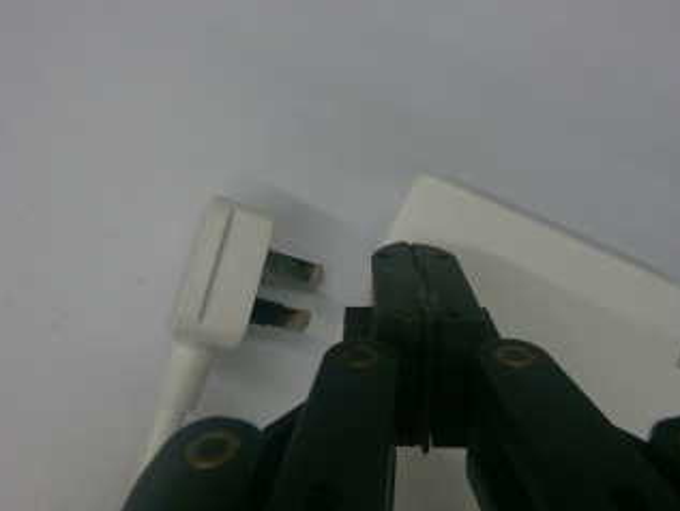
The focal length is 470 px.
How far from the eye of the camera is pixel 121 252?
0.151 metres

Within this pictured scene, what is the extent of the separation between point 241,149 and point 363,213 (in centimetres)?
4.5

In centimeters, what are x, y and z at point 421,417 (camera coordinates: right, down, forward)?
(1.4, 2.7, 7.8)

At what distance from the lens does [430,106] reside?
14.8 cm

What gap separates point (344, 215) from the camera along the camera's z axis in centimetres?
14.5

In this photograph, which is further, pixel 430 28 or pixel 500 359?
pixel 430 28

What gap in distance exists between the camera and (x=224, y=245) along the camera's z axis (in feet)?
0.368

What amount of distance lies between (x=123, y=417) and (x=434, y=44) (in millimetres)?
152

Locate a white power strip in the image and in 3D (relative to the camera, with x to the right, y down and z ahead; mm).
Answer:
[578, 310], at (57, 13, 109)

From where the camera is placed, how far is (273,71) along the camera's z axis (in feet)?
0.512

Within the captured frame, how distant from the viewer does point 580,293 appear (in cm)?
10.9

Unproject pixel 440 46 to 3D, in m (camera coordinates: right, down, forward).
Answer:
(0.033, -0.069, 0.151)

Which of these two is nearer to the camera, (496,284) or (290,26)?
(496,284)

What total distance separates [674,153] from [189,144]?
0.153 meters

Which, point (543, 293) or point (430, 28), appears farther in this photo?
point (430, 28)

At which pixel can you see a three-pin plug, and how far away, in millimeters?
(230,278), 111 millimeters

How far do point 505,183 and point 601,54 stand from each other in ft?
0.177

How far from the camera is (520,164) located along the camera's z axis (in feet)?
0.464

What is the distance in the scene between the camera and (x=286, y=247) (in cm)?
14.5
